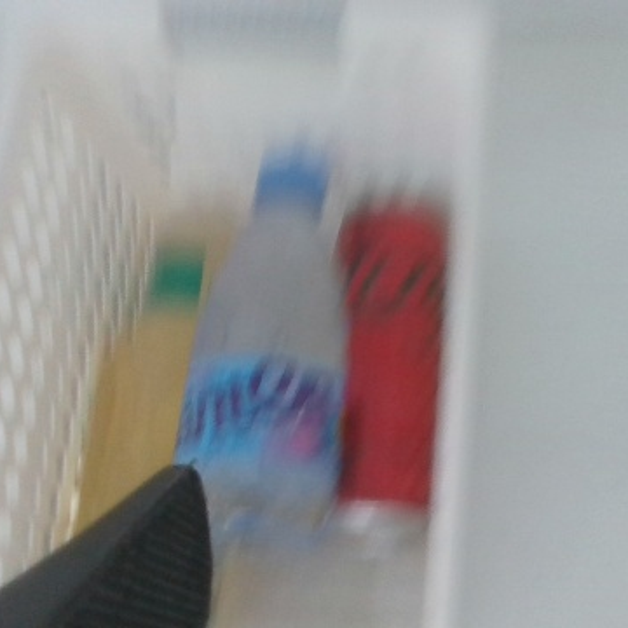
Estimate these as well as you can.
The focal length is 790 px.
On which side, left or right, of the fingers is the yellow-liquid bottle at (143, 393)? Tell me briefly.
With respect to the fingers, the yellow-liquid bottle at (143, 393) is located on the left.
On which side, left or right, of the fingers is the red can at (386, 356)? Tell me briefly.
With respect to the fingers, the red can at (386, 356) is located on the left.
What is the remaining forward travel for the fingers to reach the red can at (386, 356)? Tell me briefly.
The approach depth from the fingertips to the red can at (386, 356) is about 200 mm.
